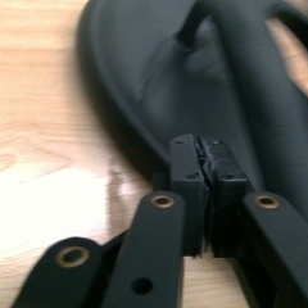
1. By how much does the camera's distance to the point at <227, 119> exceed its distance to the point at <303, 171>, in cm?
7.5cm.
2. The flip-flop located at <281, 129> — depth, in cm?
9.4cm.
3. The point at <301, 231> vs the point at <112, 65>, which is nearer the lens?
The point at <301, 231>.
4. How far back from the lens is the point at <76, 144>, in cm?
14.3cm.
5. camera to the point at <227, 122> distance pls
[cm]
16.4cm.
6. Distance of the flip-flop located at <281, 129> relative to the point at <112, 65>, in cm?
8.4cm.
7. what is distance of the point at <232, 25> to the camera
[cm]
9.8cm.
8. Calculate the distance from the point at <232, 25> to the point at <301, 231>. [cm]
7.4cm.
